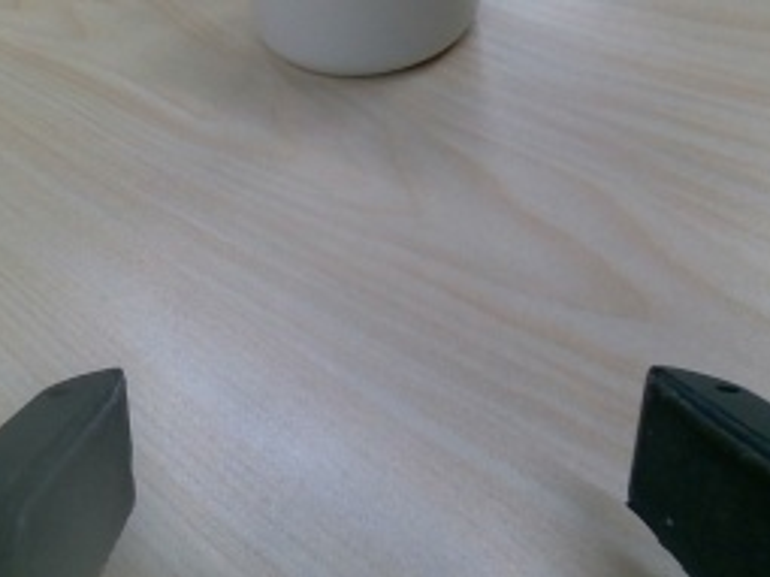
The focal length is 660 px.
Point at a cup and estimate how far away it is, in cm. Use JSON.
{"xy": [363, 31], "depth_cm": 17.7}
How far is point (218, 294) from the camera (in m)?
0.15
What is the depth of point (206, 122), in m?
0.19
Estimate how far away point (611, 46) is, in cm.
18.7
